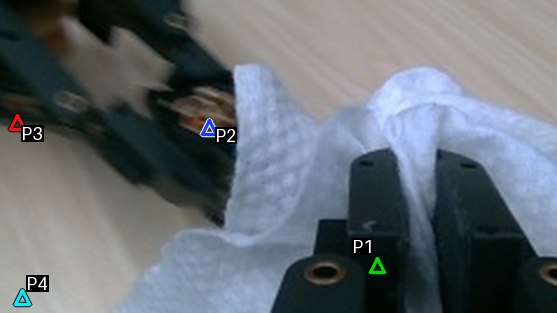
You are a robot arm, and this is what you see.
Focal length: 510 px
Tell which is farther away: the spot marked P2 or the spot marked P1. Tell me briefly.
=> The spot marked P2 lies farther out.
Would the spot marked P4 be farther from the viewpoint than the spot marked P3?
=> yes
